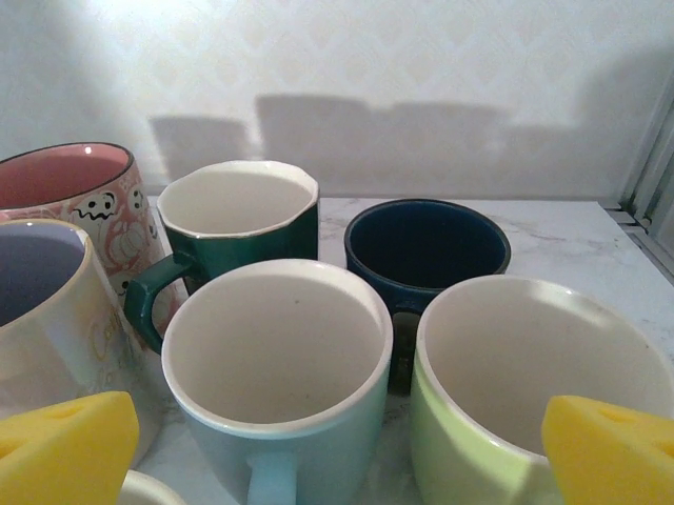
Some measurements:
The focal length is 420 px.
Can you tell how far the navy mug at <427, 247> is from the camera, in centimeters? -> 27.3
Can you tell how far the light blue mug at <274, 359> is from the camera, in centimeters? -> 20.6
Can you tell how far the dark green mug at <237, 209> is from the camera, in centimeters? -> 24.2
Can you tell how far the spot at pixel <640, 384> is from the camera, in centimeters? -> 13.5
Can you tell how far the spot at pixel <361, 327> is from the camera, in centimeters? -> 17.0
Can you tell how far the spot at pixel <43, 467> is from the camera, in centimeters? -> 6.7
